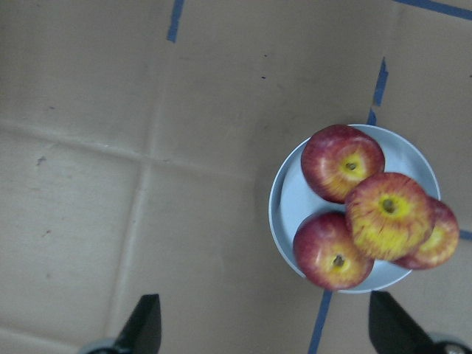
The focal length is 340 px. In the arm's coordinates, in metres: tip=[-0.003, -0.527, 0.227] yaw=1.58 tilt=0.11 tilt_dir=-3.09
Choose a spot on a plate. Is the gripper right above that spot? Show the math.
Plate: at (293, 202)
Where the gripper would land: (251, 229)
Gap right in the picture ≈ 0.048 m
Gap up in the picture ≈ 0.030 m
Picture right, in the arm's axes = (cos(yaw), sin(yaw)) = (cos(1.58), sin(1.58)) = (-0.009, 1.000)
Picture up, in the arm's axes = (-sin(yaw), cos(yaw)) = (-1.000, -0.009)
Move = gap right * picture right + gap up * picture up = 0.048 * (-0.009, 1.000) + 0.030 * (-1.000, -0.009) = (-0.030, 0.048) m
Goal = tip + move = (-0.003, -0.527) + (-0.030, 0.048) = (-0.033, -0.479) m
Distance to move = sqrt((-0.030)^2 + 0.048^2) = 0.057 m
Lined up (within 0.02 m)? 0.057 >= 0.02, so no
